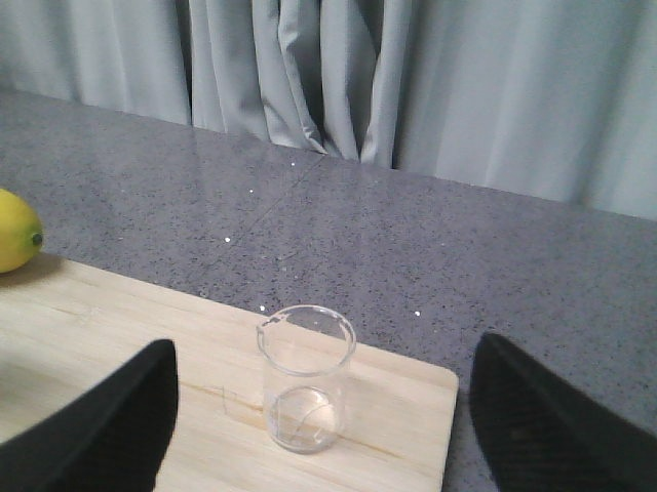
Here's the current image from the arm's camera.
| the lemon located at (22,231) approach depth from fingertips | 23.1cm |
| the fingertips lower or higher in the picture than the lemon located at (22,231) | lower |
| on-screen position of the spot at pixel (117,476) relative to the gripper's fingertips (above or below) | below |
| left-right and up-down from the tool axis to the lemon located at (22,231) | 21.0cm left; 4.9cm down |
